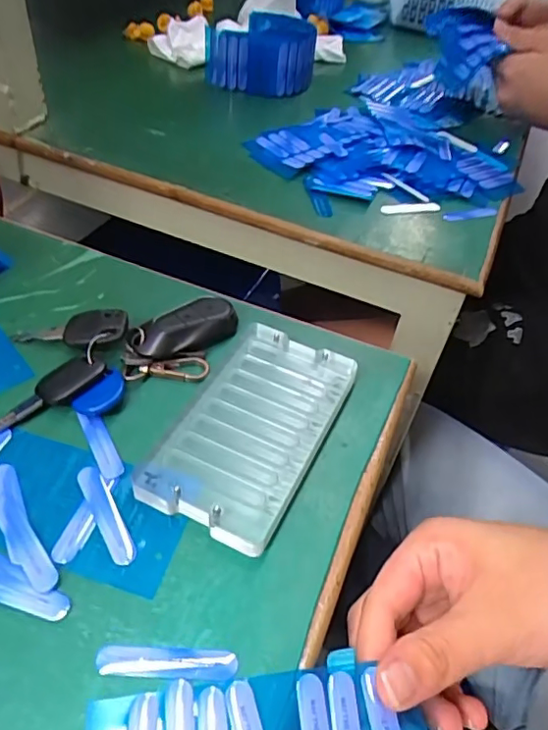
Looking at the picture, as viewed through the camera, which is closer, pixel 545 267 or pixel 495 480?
pixel 495 480

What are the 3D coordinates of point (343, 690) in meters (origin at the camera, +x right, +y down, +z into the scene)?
(0.026, 0.120, 0.203)

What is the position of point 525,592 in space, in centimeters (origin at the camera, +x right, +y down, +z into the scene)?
(9.7, 8.8, 21.2)

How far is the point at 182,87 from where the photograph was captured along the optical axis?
0.682m

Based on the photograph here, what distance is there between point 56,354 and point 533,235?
21.04 inches

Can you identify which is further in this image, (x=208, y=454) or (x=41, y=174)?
(x=41, y=174)

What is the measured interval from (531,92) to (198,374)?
42.5cm

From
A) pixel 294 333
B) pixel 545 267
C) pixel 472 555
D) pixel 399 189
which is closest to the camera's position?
pixel 472 555

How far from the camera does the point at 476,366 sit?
65.0 cm

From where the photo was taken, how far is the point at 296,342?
1.022 ft

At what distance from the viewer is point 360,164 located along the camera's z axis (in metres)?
0.483

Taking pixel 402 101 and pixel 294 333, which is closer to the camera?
pixel 294 333

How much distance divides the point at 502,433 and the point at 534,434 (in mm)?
38

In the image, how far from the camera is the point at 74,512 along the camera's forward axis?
0.242m

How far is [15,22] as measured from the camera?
0.430 m

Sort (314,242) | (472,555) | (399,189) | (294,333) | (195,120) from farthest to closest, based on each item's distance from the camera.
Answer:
(195,120) → (399,189) → (314,242) → (294,333) → (472,555)

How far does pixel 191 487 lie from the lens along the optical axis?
0.243 meters

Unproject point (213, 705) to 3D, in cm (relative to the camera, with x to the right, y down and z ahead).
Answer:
(-2.1, 12.0, 19.4)

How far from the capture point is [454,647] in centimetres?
20.4

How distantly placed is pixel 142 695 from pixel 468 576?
0.437 feet

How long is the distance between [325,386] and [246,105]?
47.9 centimetres

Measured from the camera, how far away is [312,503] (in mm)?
252

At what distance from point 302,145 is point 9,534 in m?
0.405
